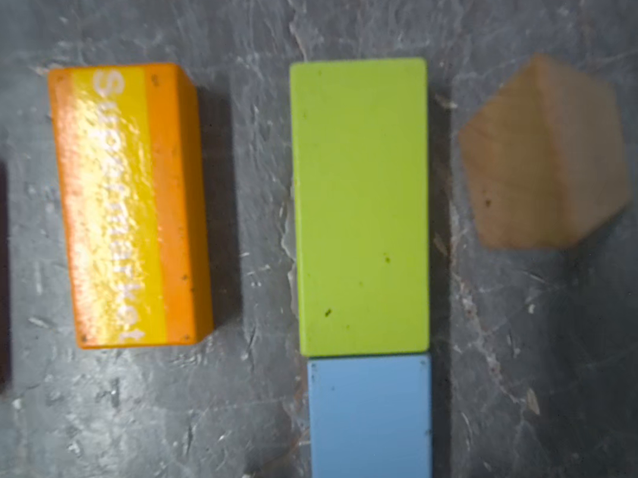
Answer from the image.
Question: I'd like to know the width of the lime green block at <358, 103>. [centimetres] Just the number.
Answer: 2.9

